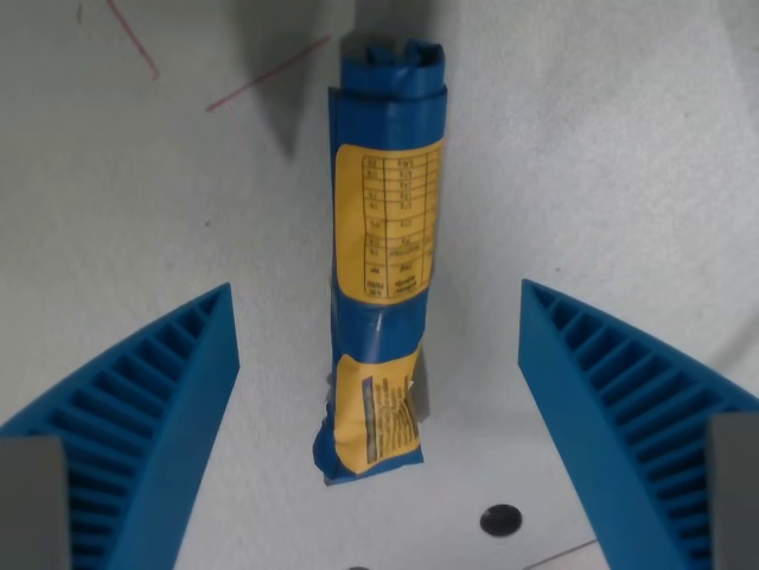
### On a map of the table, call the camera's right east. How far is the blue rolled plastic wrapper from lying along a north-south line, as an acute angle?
5 deg

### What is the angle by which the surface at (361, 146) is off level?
34 deg

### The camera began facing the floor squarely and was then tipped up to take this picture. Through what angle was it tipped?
26 deg

